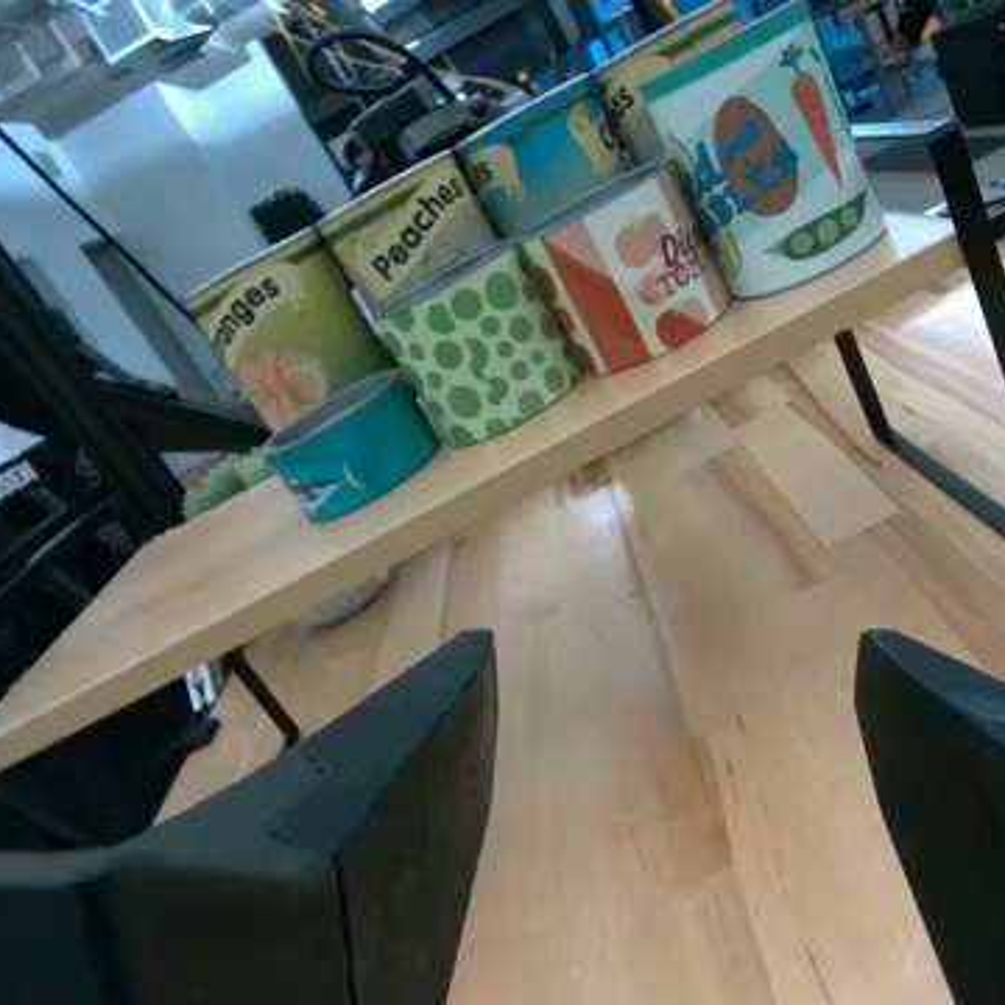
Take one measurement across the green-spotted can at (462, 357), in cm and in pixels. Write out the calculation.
Actual size ≈ 5.6 cm
Edge pixels: (416, 384), (545, 311)
Size in the image = √((545 - 416)² + (384 - 311)²) = 148 px
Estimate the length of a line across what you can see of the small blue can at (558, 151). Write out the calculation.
Actual size ≈ 6.3 cm
Edge pixels: (480, 194), (608, 125)
Size in the image = √((608 - 480)² + (194 - 125)²) = 145 px
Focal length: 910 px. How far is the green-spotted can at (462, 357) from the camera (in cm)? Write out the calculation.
Distance = focal length × actual size / size in the image = 910 × 5.6 / 148 = 34.4 cm
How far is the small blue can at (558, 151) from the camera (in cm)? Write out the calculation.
Distance = focal length × actual size / size in the image = 910 × 6.3 / 145 = 39.5 cm
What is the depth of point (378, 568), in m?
0.310
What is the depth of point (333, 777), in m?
0.068
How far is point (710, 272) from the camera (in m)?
0.332
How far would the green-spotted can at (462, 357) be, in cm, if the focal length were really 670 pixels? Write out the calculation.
Distance = focal length × actual size / size in the image = 670 × 5.6 / 148 = 25.4 cm
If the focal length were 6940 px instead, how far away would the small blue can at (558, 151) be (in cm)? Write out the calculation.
Distance = focal length × actual size / size in the image = 6940 × 6.3 / 145 = 301.5 cm
